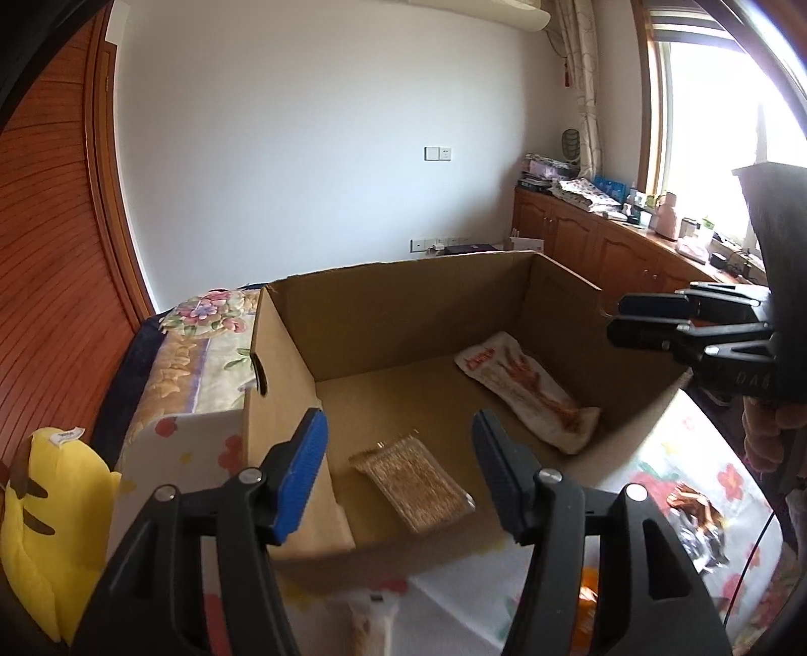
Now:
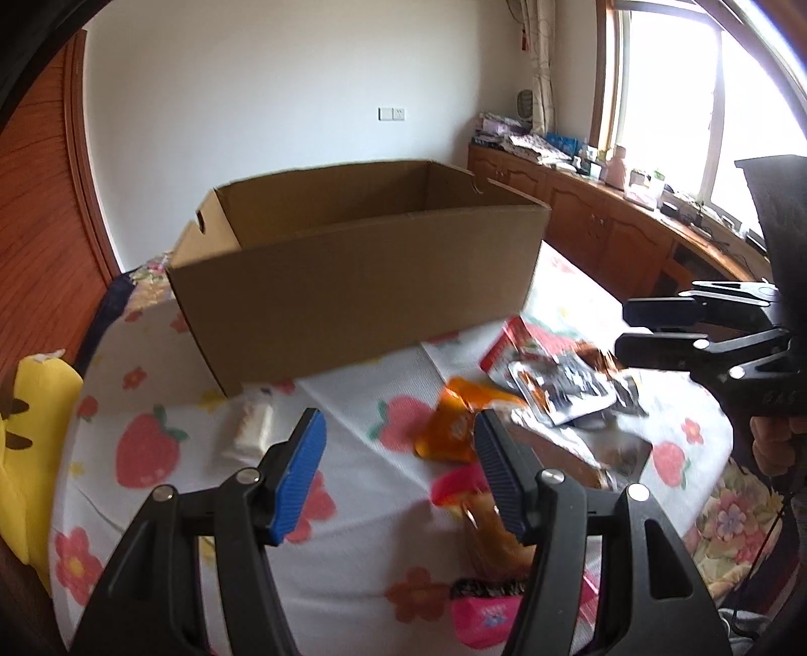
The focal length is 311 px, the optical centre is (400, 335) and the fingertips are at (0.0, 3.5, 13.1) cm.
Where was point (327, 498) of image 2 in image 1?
out of view
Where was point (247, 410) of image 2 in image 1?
[361, 627]
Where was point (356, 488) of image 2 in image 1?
out of view
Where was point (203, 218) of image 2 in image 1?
[261, 364]
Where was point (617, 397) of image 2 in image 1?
[710, 554]
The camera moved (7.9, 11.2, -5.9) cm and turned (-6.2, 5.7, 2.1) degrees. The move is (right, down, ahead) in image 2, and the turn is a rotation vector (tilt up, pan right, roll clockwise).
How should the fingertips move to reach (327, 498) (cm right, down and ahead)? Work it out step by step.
Same point in image 1: out of view, so can't triangulate
Estimated depth ~ 16.9 cm
Right of the camera ~ -4.5 cm
Down from the camera ~ 10.1 cm
Offset = (right, down, depth) - fingertips = (-4.5, 10.1, 16.9) - (0.0, 3.5, 13.1) = (-4.5, 6.6, 3.8) cm
Is that point where the fingertips would close? no
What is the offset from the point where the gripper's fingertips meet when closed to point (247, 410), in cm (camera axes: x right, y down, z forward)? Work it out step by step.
Same point in image 1: (361, 627)
Lens distortion: too large to triangulate
Estimated depth ~ 20.2 cm
Right of the camera ~ -11.1 cm
Down from the camera ~ 5.5 cm
Offset = (right, down, depth) - fingertips = (-11.1, 5.5, 20.2) - (0.0, 3.5, 13.1) = (-11.1, 2.0, 7.1) cm
Is that point where the fingertips would close? no
